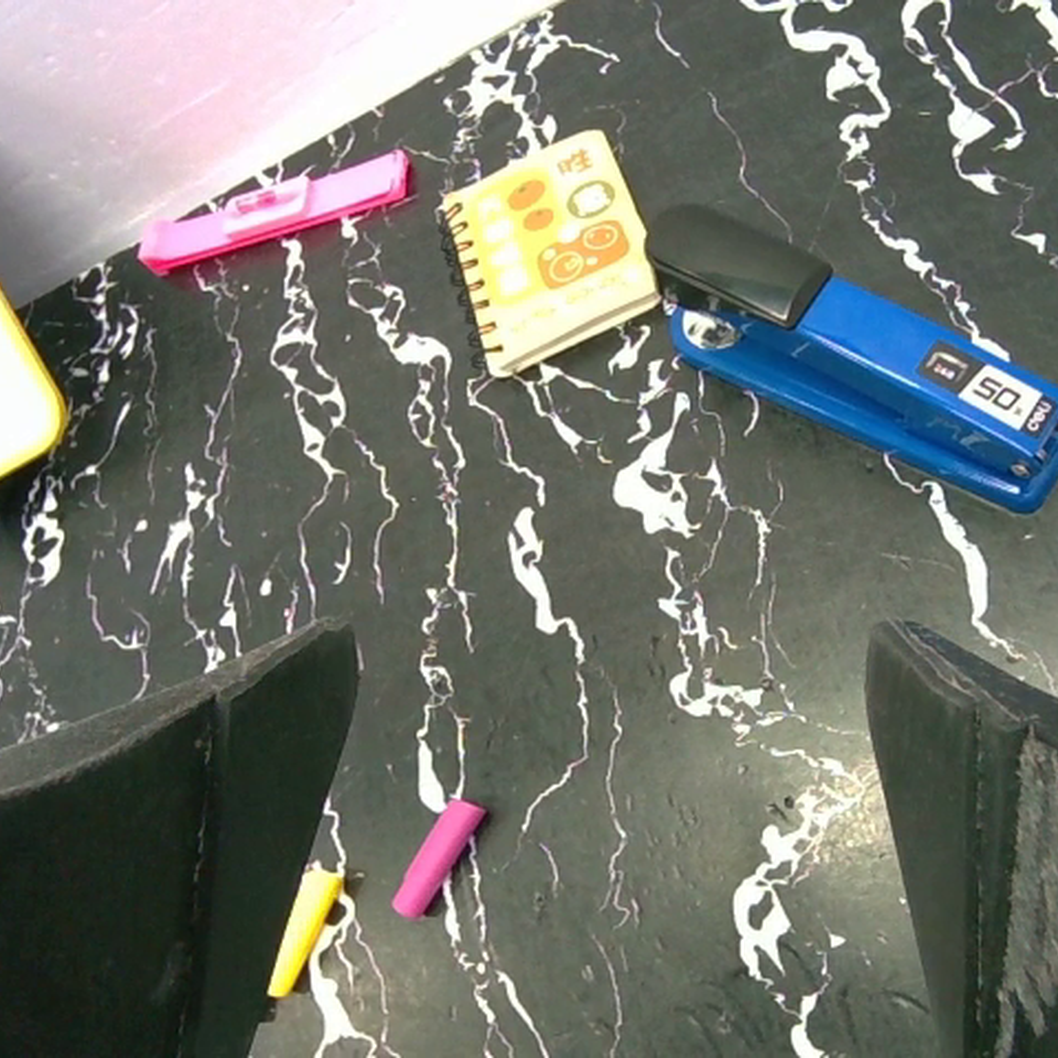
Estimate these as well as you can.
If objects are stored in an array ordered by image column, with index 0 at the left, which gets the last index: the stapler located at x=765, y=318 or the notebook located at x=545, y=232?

the stapler

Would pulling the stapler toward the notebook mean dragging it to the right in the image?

no

